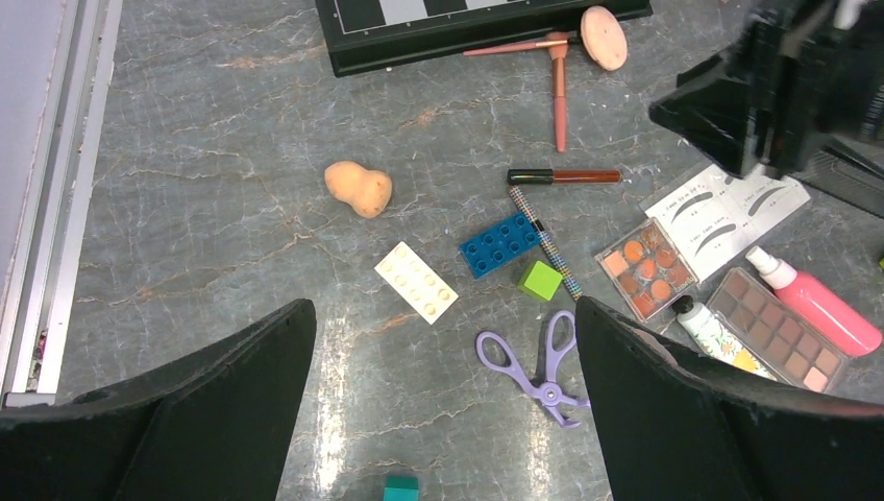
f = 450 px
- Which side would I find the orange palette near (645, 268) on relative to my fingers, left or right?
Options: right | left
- right
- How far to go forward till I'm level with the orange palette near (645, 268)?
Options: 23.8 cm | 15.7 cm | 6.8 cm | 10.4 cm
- 15.7 cm
